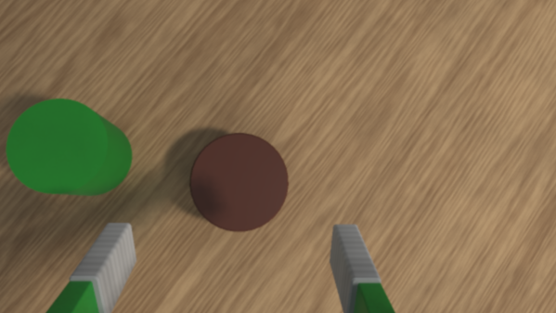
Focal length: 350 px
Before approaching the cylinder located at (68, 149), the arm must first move 0.085 meters left and 0.018 meters up.
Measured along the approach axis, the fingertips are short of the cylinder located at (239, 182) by 0.068 meters.
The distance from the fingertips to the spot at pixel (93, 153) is 0.090 meters.
